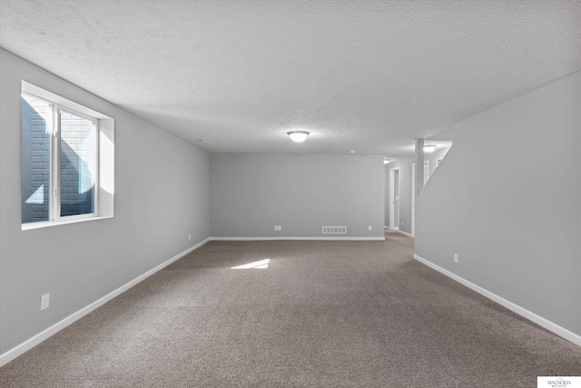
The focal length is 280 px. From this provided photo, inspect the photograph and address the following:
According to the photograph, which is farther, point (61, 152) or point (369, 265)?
point (369, 265)

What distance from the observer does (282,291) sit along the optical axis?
3.63m

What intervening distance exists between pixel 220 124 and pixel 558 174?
4.13 meters

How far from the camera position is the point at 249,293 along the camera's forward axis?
3551 millimetres

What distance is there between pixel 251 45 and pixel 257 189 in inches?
224

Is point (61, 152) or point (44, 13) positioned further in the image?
point (61, 152)

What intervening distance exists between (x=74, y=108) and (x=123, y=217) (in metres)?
1.39

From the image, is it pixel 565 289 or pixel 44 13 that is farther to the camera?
pixel 565 289

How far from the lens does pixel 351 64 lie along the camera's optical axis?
7.56ft

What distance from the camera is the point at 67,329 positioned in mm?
2590

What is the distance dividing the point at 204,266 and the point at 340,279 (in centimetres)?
237

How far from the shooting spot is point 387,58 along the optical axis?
2205mm

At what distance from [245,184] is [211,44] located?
5.65 metres

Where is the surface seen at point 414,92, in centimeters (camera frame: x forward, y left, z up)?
(296, -132, 108)

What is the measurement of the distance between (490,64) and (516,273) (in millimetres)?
2224

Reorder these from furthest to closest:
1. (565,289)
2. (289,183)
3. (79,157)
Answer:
(289,183), (79,157), (565,289)

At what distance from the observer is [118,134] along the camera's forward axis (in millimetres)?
3533

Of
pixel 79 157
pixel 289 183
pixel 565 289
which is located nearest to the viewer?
pixel 565 289

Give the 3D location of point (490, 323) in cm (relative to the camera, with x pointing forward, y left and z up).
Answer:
(275, -198, -128)

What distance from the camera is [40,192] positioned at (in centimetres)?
260

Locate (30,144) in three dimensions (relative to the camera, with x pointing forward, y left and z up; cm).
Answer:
(252, 236, 45)

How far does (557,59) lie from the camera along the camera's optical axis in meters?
2.19

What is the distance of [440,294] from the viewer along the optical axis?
352 cm
